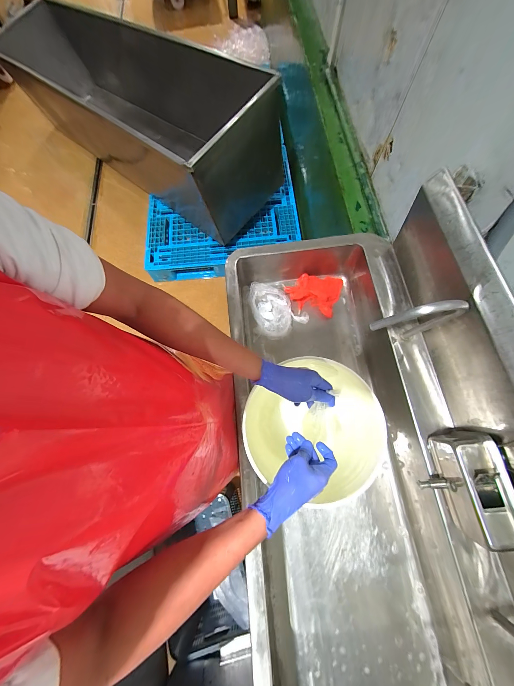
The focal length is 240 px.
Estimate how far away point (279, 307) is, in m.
0.839
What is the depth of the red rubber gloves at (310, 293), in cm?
90.2
